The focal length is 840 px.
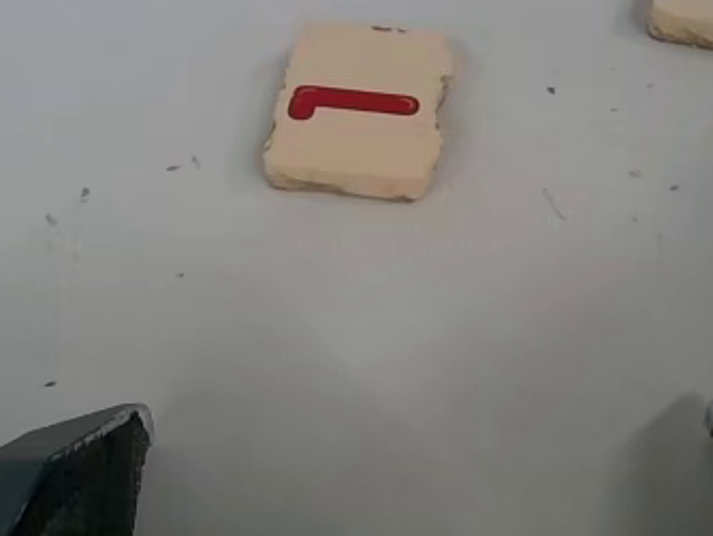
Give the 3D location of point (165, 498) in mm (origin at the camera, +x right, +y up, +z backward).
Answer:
(-23, -28, -99)

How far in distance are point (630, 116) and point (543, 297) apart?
0.137 feet

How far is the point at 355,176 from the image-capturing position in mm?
127

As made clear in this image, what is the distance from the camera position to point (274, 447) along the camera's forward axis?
103 millimetres

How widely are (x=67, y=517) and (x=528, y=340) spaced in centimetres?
6.4

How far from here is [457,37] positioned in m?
0.154

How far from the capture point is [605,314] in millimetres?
115

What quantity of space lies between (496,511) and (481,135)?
0.211 ft

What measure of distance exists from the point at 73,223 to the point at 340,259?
41 mm

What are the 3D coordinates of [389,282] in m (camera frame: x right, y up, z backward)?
(0.005, -0.002, -0.119)

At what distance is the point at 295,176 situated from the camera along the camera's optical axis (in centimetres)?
12.9

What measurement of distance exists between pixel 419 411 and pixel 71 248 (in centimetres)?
5.7

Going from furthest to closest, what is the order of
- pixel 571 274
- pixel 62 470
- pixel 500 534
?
pixel 571 274 → pixel 500 534 → pixel 62 470

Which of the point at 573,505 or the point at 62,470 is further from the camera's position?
the point at 573,505

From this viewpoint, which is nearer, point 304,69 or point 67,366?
point 67,366

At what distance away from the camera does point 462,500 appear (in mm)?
98

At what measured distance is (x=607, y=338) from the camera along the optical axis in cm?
11.2

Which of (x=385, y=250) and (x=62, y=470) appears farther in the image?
(x=385, y=250)

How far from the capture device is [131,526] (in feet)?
0.308

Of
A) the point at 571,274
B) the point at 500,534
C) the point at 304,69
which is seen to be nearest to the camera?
the point at 500,534

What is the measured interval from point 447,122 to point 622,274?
0.039 meters

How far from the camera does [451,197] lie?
0.424ft

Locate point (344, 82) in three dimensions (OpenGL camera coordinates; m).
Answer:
(-0.002, 0.030, -0.140)
